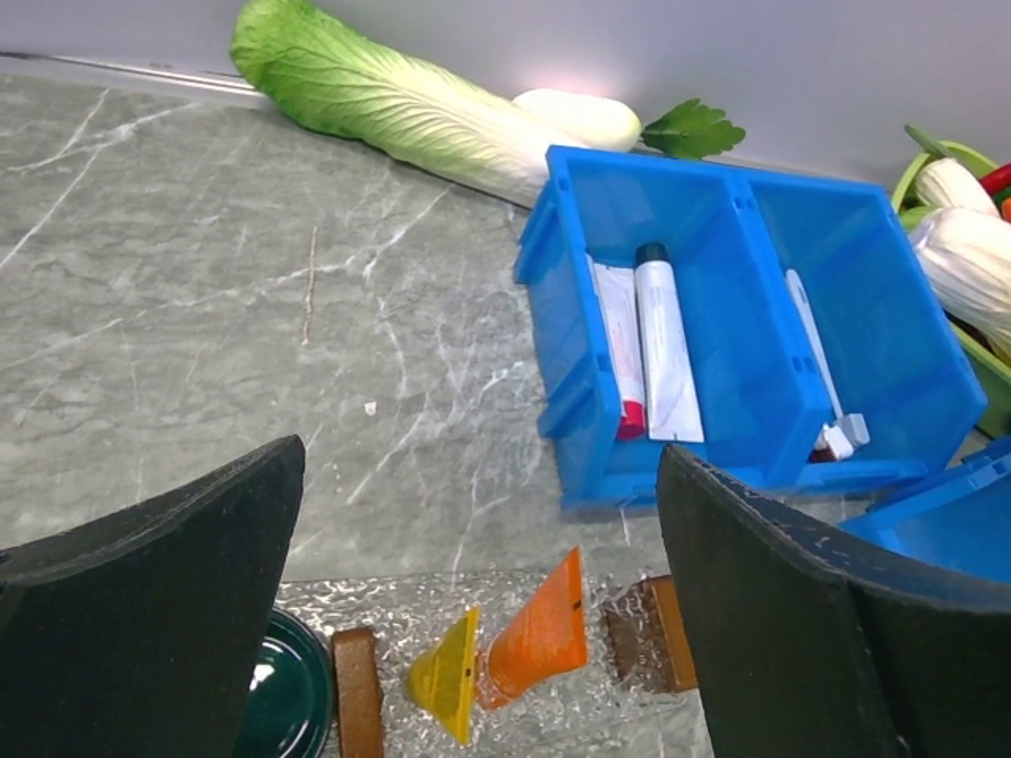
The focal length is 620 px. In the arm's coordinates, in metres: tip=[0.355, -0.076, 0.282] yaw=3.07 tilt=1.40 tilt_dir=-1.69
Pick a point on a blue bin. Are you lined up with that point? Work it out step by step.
Blue bin: pixel (735, 228)
Going straight down, the gripper lands at: (372, 619)
Error right in the picture ≈ 0.223 m
Error up in the picture ≈ 0.269 m
Picture right, in the arm's axes = (cos(yaw), sin(yaw)) = (cos(3.07), sin(3.07)) = (-0.997, 0.072)
Picture up, in the arm's axes = (-sin(yaw), cos(yaw)) = (-0.072, -0.997)
Move = error right × picture right + error up × picture up = 0.223 × (-0.997, 0.072) + 0.269 × (-0.072, -0.997) = (-0.242, -0.252) m
New position = tip + move = (0.355, -0.076) + (-0.242, -0.252) = (0.113, -0.328) m
Distance to move = √((-0.242)² + (-0.252)²) = 0.349 m
Lined up (within 0.02 m)? 0.349 ≥ 0.02, so no
